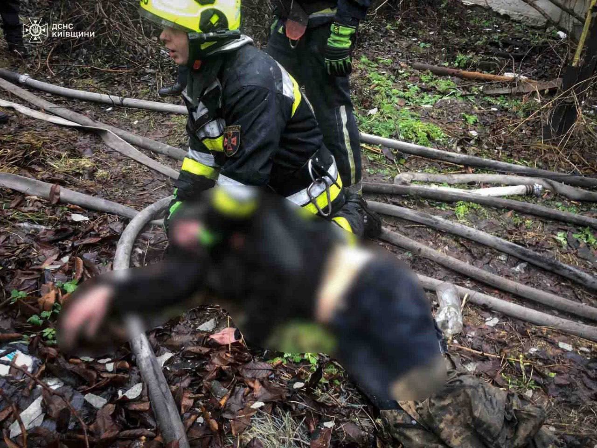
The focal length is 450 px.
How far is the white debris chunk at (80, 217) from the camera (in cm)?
336.5
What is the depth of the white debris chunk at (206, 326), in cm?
284.8
